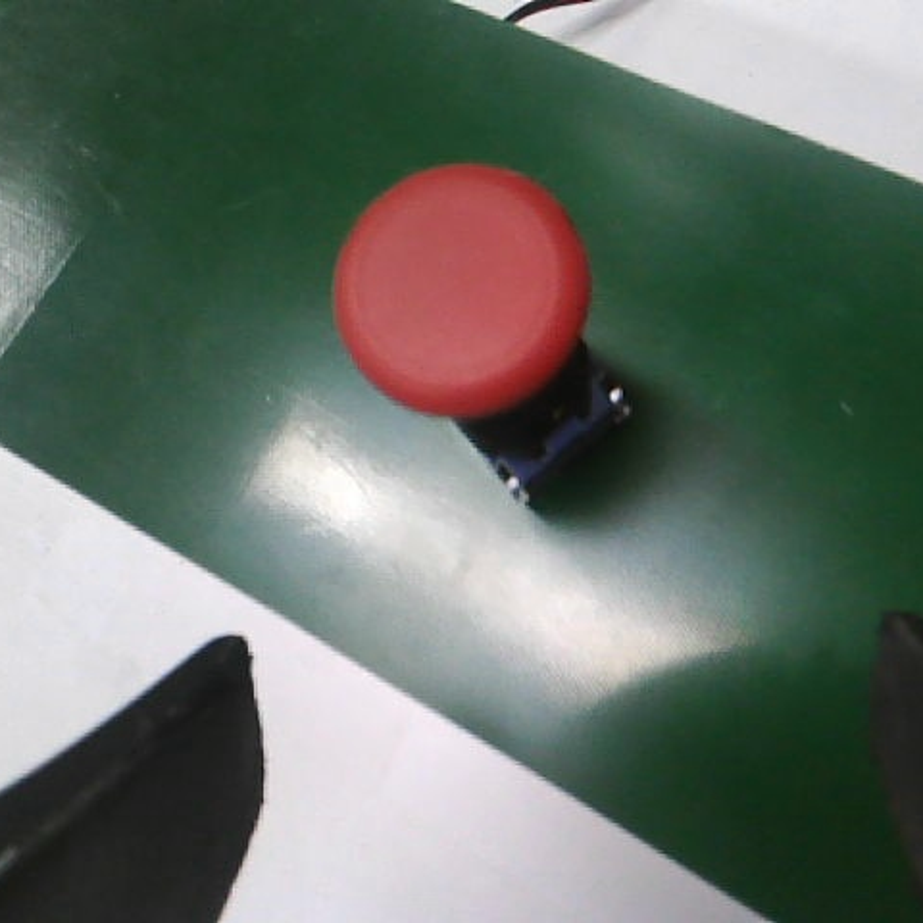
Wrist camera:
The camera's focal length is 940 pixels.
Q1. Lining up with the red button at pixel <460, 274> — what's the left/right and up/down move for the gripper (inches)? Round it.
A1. left: 1 / up: 2

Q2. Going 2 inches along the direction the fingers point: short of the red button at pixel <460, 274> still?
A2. no

